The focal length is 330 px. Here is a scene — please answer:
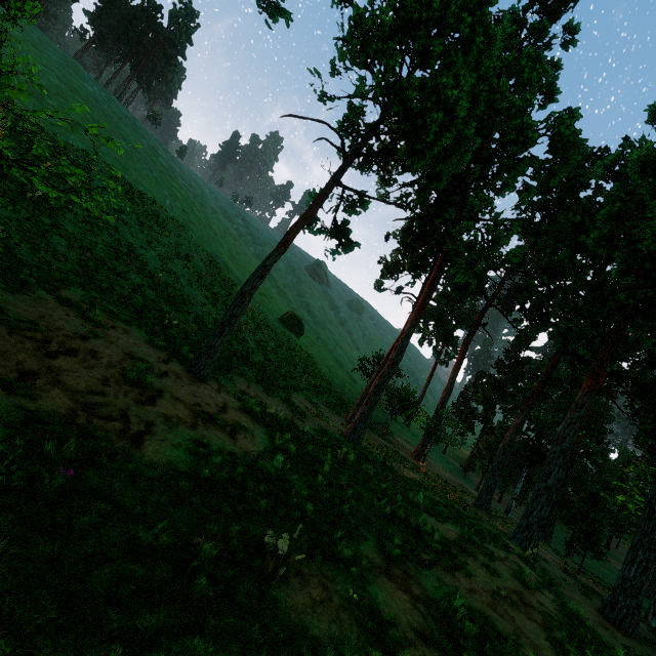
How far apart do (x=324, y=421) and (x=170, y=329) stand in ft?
33.1

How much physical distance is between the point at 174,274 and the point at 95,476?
70.2 ft

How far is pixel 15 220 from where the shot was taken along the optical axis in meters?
13.2

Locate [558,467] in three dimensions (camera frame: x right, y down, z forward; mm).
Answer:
(12146, 7385, 17312)

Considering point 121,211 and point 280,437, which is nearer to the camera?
point 280,437

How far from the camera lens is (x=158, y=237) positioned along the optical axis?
84.7ft

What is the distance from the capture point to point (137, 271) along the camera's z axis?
63.1 ft

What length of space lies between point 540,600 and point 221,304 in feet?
80.7

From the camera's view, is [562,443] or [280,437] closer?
[280,437]

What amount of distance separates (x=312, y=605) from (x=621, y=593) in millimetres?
18337

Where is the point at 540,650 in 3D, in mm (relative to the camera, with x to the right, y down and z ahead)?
(4298, 6515, 6629)

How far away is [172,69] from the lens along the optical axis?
78.4m

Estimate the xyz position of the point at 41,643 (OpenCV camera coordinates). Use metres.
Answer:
(-2.21, 2.43, 2.53)

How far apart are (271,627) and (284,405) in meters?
14.5

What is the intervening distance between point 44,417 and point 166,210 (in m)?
34.2

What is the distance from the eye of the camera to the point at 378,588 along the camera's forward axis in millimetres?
5680

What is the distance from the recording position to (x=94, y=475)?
4.28 m

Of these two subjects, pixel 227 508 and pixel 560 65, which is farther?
pixel 560 65

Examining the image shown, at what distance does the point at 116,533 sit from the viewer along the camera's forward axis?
3.75 meters

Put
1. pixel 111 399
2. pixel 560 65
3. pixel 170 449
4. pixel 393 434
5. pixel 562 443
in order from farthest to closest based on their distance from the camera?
pixel 393 434 → pixel 560 65 → pixel 562 443 → pixel 111 399 → pixel 170 449

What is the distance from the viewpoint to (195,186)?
247 feet

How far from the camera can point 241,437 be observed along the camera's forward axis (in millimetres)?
8727

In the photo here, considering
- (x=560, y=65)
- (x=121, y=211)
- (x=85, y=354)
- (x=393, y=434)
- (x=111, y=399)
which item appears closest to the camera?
(x=111, y=399)
